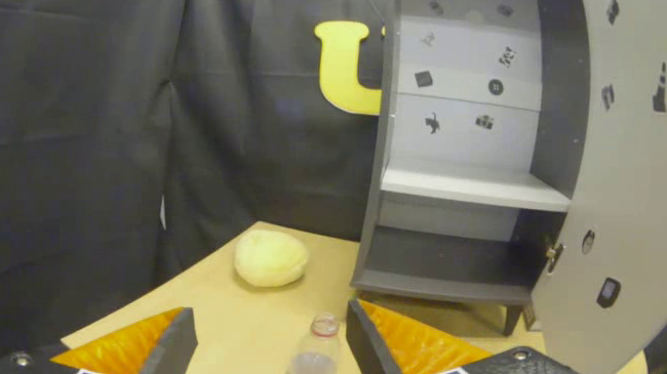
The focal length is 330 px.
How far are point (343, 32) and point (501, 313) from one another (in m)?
0.959

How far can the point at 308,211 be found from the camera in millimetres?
1046

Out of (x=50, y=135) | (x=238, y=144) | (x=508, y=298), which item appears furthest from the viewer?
(x=238, y=144)

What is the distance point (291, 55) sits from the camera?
3.053 feet

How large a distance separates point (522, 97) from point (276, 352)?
83.1cm

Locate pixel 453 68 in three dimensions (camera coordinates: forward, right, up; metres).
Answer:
(0.716, 0.304, 0.313)

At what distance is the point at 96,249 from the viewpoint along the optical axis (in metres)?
0.823

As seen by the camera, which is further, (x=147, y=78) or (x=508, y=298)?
(x=147, y=78)

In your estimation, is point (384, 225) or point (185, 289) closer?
point (185, 289)

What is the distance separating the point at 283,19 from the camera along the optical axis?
0.914 metres

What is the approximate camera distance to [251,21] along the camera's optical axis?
3.080 feet

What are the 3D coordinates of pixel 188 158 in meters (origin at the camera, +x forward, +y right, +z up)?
(1.086, -0.517, 0.110)

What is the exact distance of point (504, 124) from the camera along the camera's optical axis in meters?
0.731

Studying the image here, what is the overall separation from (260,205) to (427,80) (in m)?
0.693

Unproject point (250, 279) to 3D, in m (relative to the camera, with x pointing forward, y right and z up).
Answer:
(0.696, -0.176, -0.240)

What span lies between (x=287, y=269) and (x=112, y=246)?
0.626 metres

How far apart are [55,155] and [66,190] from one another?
122 millimetres

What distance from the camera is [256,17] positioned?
929 millimetres

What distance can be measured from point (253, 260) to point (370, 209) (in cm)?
30.8

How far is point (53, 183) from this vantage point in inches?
26.30

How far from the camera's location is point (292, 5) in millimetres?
900

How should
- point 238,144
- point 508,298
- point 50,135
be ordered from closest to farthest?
point 508,298 → point 50,135 → point 238,144

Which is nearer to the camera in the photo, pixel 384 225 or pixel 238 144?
pixel 384 225
